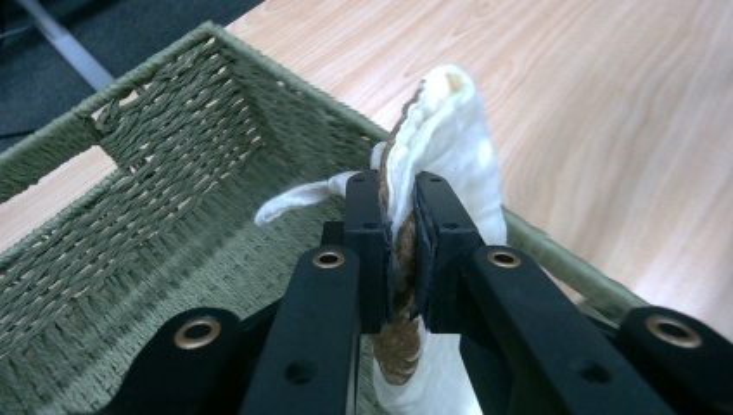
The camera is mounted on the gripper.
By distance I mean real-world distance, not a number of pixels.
The direct distance between the point at 151,16 and the point at 306,61 works out to 1.41 m.
The direct distance between the point at 526,156 and the point at 424,222 works out to 0.25 m.
The direct distance between the table at 605,111 and the cloth at 458,130 works out to 0.27 m.
The direct distance between the point at 213,272 and the point at 322,263 works out to 0.21 m.
As far as I can tell, the point at 526,225 is 0.14 m from the camera.
